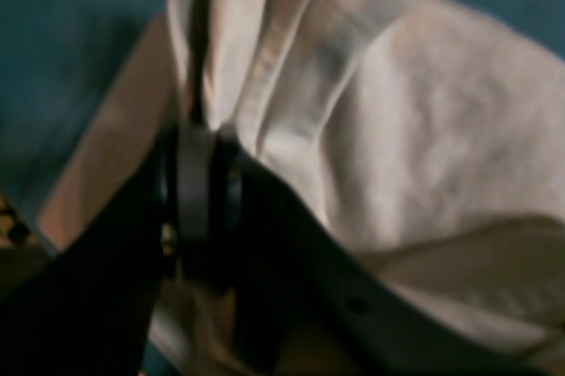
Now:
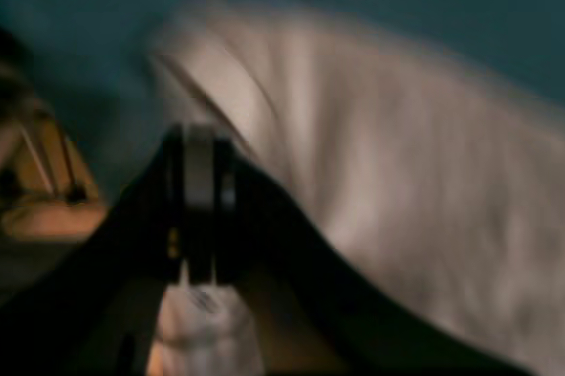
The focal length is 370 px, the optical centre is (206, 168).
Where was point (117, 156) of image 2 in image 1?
[13, 156]
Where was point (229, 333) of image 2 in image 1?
hidden
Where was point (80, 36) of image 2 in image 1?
out of view
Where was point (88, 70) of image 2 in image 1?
out of view
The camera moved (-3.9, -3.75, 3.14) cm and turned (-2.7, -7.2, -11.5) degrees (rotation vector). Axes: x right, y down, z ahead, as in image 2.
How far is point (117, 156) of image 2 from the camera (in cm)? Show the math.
Same point in image 1: (13, 156)
Lens distortion: small
Corrected for the turn = (13, 156) rotated by (2.7, 7.2, 11.5) degrees = (75, 108)
Parallax in y = 108 − 156 = -48 px
Pixels from centre = 108 − 168 = -60 px
Depth = (focal length × move down − pixels from centre × move ahead) / parallax = (370 × (-3.75) − (-60) × 3.14) / (-48) = (-1387.5 − (-188.4)) / (-48) = -1199.1 / (-48) = 25.0 cm
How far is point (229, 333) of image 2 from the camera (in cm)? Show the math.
Same point in image 1: hidden, so can't triangulate
Depth ≈ 18.6 cm
